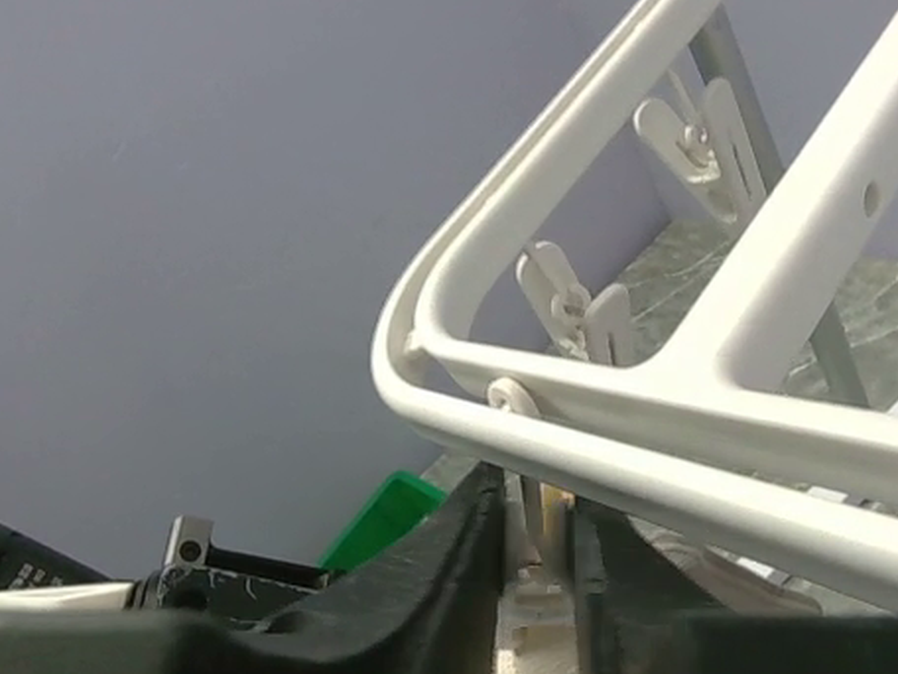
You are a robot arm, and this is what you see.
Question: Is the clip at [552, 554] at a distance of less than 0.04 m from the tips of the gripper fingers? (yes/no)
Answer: yes

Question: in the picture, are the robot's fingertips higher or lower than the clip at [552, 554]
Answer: higher

